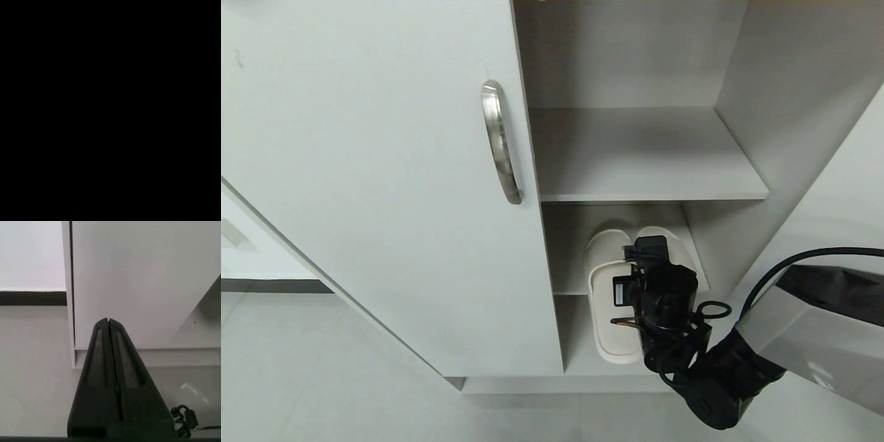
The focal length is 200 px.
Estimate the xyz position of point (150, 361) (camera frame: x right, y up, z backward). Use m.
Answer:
(0.139, -0.107, -0.715)

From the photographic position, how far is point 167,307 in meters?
0.45

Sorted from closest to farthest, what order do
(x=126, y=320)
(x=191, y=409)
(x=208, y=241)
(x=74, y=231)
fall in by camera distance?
1. (x=74, y=231)
2. (x=208, y=241)
3. (x=126, y=320)
4. (x=191, y=409)

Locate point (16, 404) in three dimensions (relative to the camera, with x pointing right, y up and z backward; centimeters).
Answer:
(-29.3, -22.6, -58.6)

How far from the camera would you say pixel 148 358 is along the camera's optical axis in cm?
71.5

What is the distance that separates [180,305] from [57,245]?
399 millimetres

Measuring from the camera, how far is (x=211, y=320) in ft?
2.16

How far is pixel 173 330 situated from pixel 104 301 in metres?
0.23

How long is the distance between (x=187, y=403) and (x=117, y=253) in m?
0.56

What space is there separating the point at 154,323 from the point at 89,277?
22.3cm

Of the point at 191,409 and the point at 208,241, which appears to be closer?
the point at 208,241

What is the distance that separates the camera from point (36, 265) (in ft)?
2.10

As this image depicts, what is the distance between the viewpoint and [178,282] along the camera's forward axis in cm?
39.0

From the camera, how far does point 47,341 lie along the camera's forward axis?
2.287 ft

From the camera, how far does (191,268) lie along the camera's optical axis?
36.6 centimetres

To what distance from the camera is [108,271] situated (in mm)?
343

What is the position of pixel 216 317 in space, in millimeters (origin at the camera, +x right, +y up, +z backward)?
(336, 46, -667)

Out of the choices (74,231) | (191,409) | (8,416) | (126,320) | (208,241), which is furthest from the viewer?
(191,409)

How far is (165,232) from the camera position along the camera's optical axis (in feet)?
0.98

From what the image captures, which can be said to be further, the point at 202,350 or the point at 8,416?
the point at 202,350

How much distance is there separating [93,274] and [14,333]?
485mm
